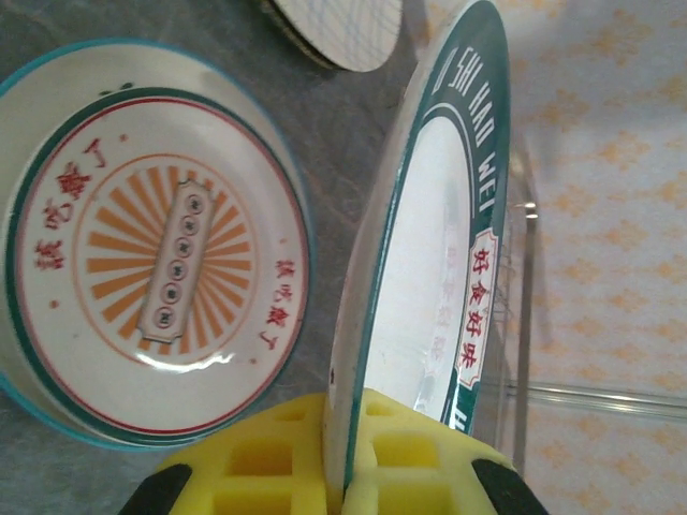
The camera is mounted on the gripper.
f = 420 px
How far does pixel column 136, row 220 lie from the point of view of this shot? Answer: approximately 0.204 metres
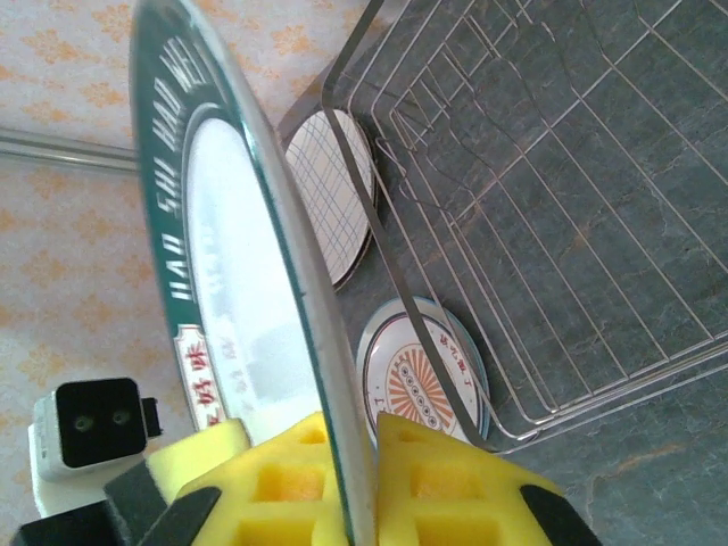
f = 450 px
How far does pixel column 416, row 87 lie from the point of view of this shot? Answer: approximately 0.523 metres
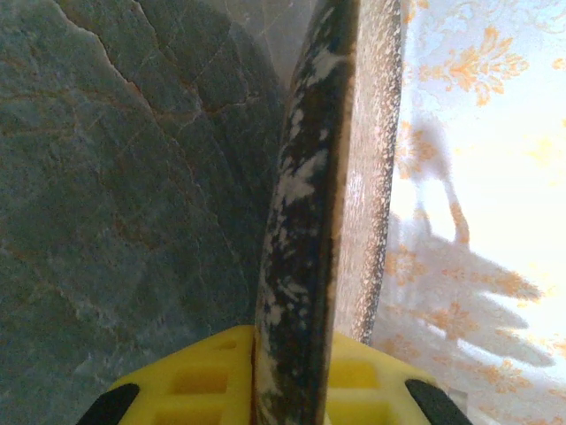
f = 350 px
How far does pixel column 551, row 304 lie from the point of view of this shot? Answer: approximately 0.350 metres
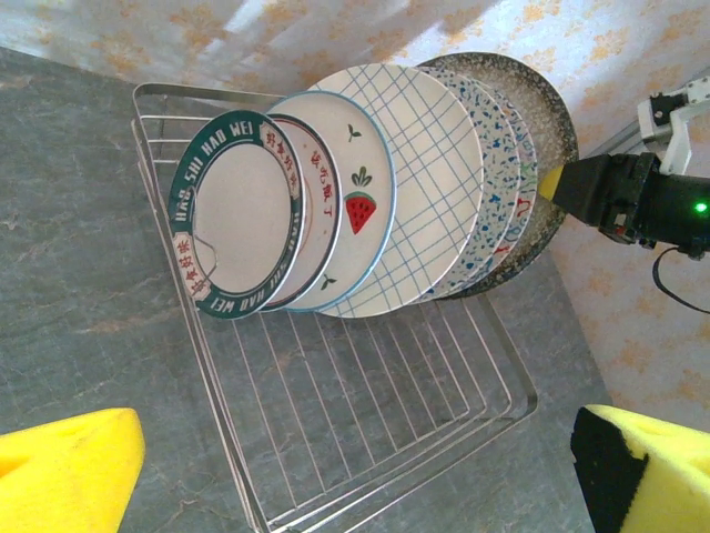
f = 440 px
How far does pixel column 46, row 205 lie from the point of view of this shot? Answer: approximately 0.402 metres
